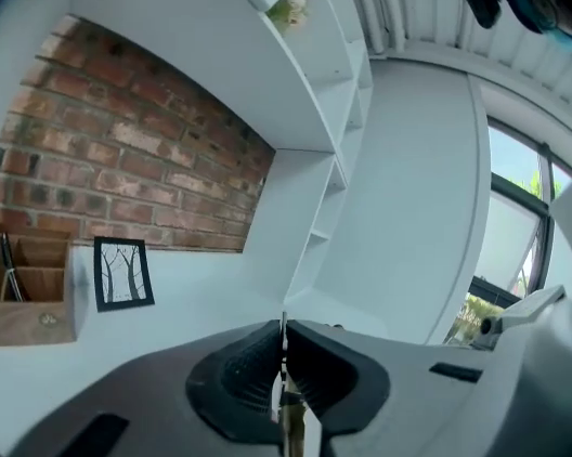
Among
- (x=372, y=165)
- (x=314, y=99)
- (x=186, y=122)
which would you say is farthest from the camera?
(x=372, y=165)

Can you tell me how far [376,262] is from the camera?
66.5cm

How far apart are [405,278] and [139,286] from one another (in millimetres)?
900

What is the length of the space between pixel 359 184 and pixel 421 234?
36.2 cm

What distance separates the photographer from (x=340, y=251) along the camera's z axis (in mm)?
728

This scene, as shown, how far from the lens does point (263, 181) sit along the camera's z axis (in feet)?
2.339

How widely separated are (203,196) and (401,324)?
953mm

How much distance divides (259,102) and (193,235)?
43.7cm

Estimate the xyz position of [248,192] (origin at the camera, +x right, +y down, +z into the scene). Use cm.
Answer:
(-15.2, -15.0, 65.4)

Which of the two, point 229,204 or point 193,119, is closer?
point 193,119

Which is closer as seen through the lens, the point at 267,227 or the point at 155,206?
the point at 155,206

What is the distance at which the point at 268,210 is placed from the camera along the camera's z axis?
1.886ft

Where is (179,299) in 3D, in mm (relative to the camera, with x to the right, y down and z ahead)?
(-246, 161, 313)

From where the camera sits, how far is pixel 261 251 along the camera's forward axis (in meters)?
0.564

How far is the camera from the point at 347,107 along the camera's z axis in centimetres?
47.5

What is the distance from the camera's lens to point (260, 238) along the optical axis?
57.3cm

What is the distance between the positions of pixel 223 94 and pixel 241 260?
530 mm

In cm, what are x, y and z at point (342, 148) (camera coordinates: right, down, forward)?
(28.1, -39.6, 75.6)

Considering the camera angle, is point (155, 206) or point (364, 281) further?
point (364, 281)

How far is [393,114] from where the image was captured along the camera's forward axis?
0.700 m

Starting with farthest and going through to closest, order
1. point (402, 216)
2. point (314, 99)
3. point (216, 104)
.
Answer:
point (402, 216) > point (216, 104) > point (314, 99)

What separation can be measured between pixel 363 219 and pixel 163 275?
77.7 cm

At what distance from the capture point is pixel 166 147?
34.7 centimetres
